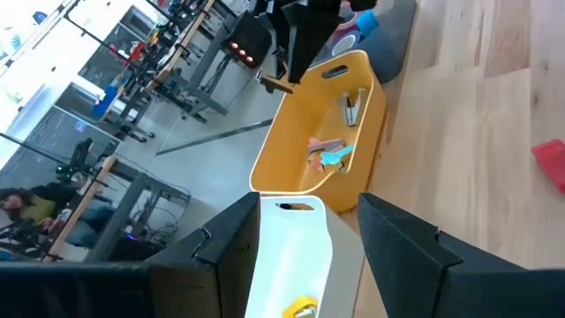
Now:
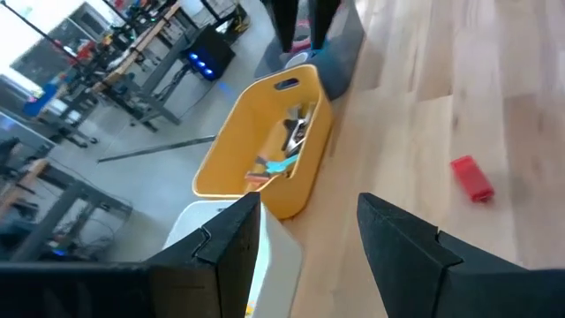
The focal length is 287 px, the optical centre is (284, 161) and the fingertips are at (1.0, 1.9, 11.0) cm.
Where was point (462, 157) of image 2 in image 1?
[546, 142]
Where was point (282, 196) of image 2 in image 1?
[339, 190]
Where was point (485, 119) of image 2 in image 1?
out of view
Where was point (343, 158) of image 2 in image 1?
[401, 145]
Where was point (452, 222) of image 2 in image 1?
[534, 215]
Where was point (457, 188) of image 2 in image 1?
[541, 177]
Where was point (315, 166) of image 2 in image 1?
[371, 156]
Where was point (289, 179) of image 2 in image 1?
[346, 173]
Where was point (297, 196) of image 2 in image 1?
[354, 188]
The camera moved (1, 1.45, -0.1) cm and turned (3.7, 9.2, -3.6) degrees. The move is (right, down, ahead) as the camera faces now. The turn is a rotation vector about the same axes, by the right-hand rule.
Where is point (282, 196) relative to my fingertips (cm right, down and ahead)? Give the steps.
In image 1: (339, 190)
Lens distortion: small
With the camera's turn undone = (339, 190) rotated by (-3.7, -9.2, 3.6) degrees = (290, 210)
Shift in y = 210 - 196 = 14 px
Pixels from centre = 210 - 161 = 49 px
Depth = (focal length × move down - pixels from centre × move ahead) / shift = (287 × 1.45 - 49 × (-0.1)) / 14 = (416.15 - (-4.9)) / 14 = 421.05 / 14 = 30.1 cm
Right of the camera = (x - centre x) × depth / focal length = (282 - 284) × 30.1 / 287 = -0.2 cm
Down from the camera = (y - centre y) × depth / focal length = (196 - 161) × 30.1 / 287 = 3.7 cm
From the fingertips = (right, down, depth) - fingertips = (-0.2, 3.7, 30.1) - (1.0, 1.9, 11.0) = (-1.2, 1.8, 19.1) cm
Between the fingers? no
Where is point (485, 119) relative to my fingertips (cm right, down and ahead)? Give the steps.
In image 1: out of view, so can't triangulate
Estimated depth ≈ 27.4 cm
Right of the camera ≈ 19.5 cm
Down from the camera ≈ -4.0 cm
From the fingertips = (right, down, depth) - fingertips = (19.5, -4.0, 27.4) - (1.0, 1.9, 11.0) = (18.5, -5.9, 16.4) cm
Between the fingers? no
